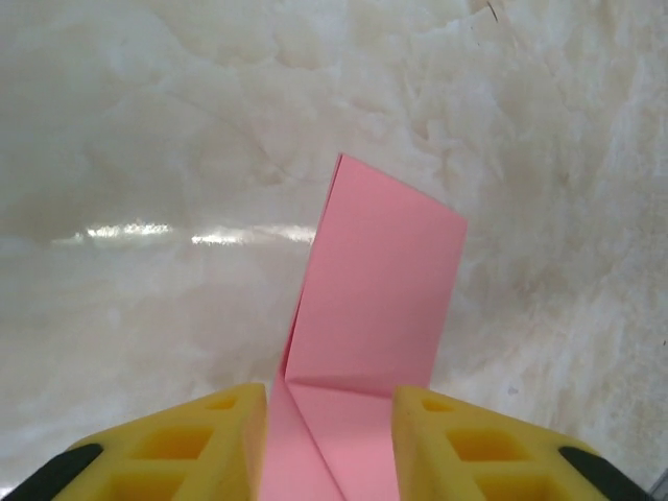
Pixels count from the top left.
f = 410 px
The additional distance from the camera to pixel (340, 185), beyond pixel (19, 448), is 0.057 m.
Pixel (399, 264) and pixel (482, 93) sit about 0.109 m from each other.
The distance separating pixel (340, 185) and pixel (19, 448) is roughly 0.138 m.
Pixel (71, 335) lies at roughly 0.120 m from the camera.
